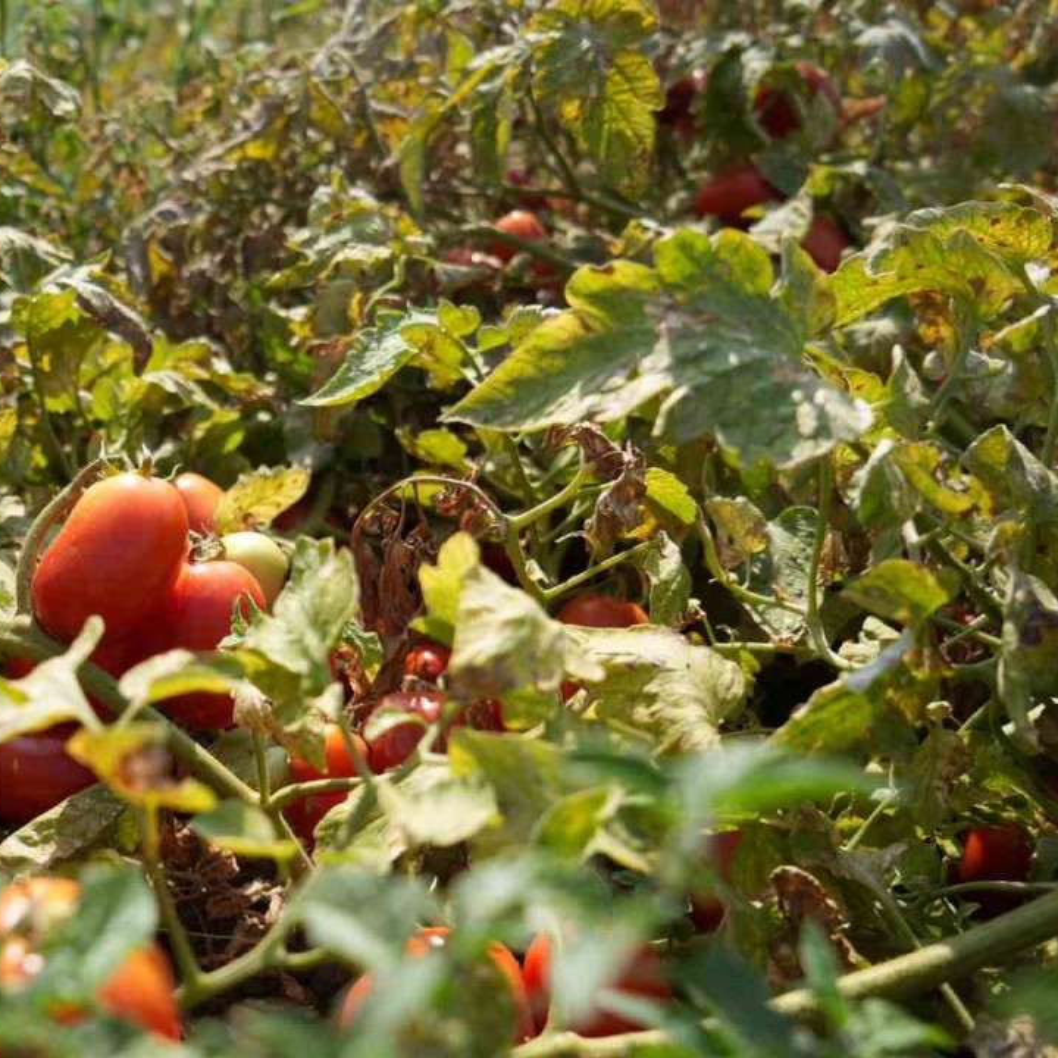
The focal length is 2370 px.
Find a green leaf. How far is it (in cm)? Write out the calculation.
Pixel: (675, 356)
Edges: (472, 390), (867, 406)
Apparent size = √((867 - 472)² + (406 - 390)²) = 395 px
Real size ≈ 11.7 cm
Distance from the camera = focal length × real size / apparent size = 2370 × 11.7 / 395 = 70.2 cm
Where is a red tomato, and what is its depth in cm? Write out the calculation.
Pixel: (440, 942)
Edges: (356, 982), (523, 983)
Apparent size = √((523 - 356)² + (983 - 982)²) = 167 px
Real size ≈ 4.7 cm
Distance from the camera = focal length × real size / apparent size = 2370 × 4.7 / 167 = 66.7 cm
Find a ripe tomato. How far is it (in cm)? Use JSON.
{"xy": [22, 964], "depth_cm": 57.5}
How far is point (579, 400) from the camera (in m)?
0.702
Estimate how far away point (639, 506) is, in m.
0.817
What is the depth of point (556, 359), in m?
0.712
